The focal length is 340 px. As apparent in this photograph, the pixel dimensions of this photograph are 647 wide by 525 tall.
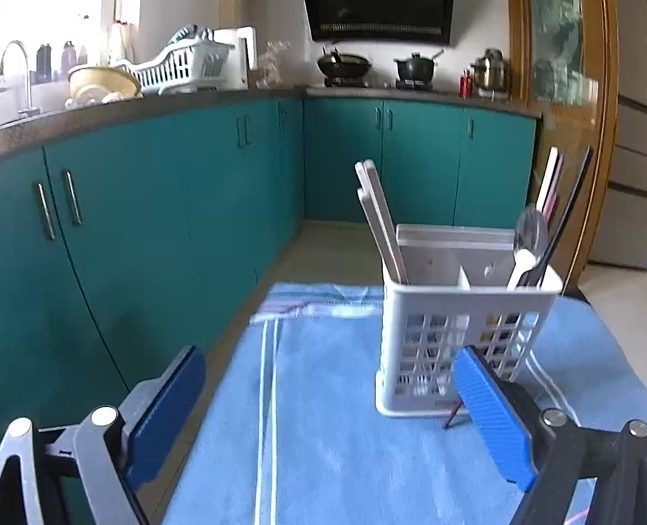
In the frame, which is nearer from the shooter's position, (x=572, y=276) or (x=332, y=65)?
(x=572, y=276)

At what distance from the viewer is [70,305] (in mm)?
461

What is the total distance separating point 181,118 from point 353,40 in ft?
5.336

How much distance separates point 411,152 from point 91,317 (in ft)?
5.252

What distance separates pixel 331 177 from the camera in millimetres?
1813

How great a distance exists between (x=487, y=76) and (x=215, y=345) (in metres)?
2.019

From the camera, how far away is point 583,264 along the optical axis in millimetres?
1235

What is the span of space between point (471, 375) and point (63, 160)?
1.966 feet

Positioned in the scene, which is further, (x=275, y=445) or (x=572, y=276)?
(x=572, y=276)

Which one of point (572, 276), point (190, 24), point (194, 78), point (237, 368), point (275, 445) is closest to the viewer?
point (275, 445)

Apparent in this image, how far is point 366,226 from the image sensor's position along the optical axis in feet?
6.311

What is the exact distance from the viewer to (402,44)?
5.811 feet

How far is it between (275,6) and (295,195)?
55.25 inches

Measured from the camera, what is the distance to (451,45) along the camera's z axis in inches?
67.93

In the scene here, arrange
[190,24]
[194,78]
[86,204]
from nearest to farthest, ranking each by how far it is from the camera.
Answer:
[86,204] < [194,78] < [190,24]

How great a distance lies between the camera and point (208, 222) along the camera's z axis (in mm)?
921

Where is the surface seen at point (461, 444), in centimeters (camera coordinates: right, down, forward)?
(12.9, 17.2, 26.5)

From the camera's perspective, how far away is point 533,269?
252 mm

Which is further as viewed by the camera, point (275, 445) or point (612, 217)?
point (612, 217)

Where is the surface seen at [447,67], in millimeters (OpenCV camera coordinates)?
(792, -1254, 1802)

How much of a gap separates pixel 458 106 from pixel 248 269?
1282 millimetres

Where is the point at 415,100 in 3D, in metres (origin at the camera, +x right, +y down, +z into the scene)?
(0.465, -0.820, 1.519)

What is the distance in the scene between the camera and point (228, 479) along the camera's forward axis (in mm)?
239
